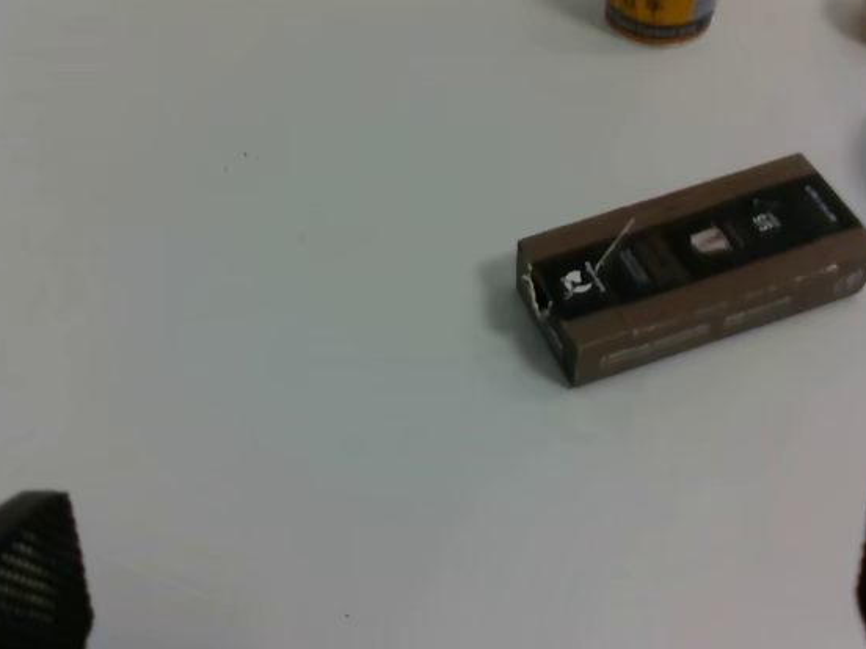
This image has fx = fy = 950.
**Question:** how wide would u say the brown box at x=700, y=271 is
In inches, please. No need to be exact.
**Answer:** 3 inches.

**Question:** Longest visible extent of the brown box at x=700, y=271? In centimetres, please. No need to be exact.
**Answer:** 15 centimetres.

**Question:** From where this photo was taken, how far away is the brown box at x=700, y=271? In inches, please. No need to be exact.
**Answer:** 17 inches.

